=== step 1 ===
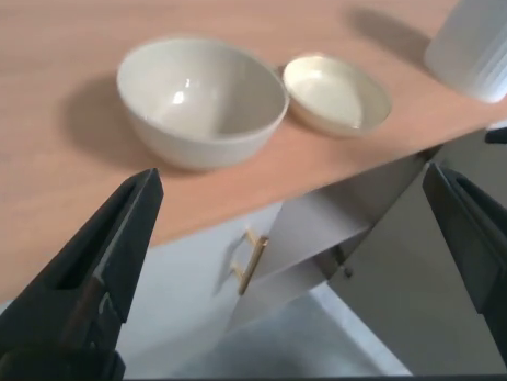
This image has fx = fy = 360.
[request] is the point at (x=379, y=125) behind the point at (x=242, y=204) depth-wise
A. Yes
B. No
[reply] A
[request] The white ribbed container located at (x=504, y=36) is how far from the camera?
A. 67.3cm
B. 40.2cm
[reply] B
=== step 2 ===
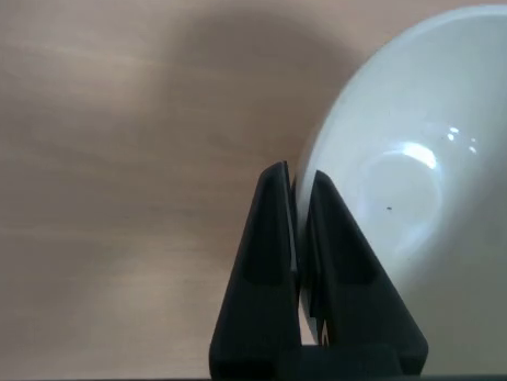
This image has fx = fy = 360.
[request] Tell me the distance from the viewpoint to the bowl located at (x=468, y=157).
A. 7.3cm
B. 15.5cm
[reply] B
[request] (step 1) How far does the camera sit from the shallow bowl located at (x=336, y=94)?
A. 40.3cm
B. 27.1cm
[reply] A
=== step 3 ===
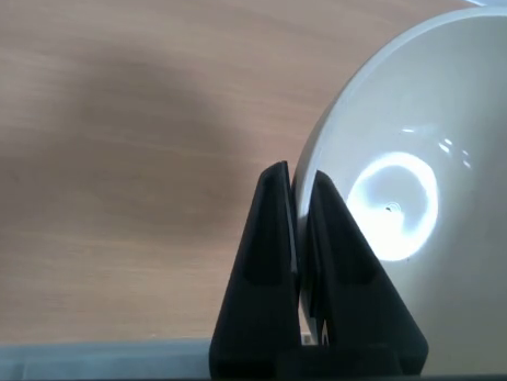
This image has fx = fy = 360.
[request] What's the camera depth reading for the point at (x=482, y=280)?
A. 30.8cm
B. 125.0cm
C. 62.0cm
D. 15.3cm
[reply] D
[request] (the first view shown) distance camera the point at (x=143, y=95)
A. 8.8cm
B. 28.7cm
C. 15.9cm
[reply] B
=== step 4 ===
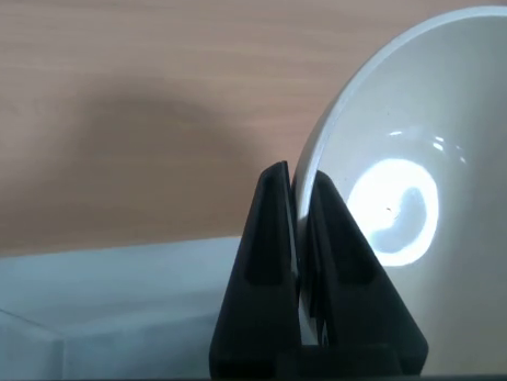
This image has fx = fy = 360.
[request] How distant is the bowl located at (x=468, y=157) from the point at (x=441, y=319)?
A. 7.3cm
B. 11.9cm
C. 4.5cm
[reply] A
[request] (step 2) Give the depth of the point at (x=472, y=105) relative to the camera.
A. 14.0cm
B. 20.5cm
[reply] A
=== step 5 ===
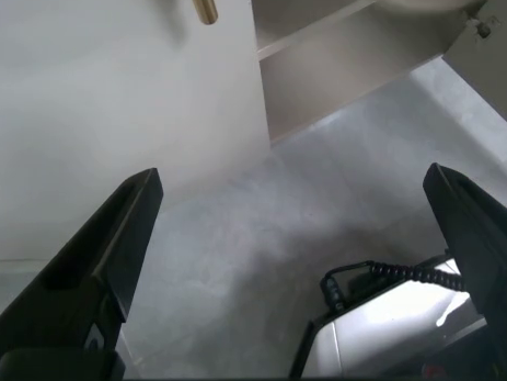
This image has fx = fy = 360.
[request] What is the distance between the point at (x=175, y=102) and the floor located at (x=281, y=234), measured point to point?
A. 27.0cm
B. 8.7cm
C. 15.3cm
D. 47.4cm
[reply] D
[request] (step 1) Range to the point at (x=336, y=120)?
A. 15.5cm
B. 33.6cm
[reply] B
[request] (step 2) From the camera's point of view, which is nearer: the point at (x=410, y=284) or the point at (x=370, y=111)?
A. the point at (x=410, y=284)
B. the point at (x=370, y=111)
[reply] B
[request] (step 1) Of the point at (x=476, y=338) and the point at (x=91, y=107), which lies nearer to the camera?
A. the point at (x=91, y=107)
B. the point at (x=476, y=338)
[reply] A
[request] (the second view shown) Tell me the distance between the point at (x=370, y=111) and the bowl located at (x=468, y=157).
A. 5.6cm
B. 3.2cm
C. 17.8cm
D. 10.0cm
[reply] A
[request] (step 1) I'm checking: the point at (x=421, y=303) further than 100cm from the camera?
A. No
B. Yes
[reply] A
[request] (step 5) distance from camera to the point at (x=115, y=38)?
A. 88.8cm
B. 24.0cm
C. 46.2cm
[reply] B
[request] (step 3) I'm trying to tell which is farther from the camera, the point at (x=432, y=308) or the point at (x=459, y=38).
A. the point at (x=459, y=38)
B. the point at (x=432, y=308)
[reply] B
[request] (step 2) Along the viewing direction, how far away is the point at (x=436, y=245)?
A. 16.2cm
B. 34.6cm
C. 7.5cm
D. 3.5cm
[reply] A
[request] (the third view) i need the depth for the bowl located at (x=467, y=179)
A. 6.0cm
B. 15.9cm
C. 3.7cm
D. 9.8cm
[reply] B
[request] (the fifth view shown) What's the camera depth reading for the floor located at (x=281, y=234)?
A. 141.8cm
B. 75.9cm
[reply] B
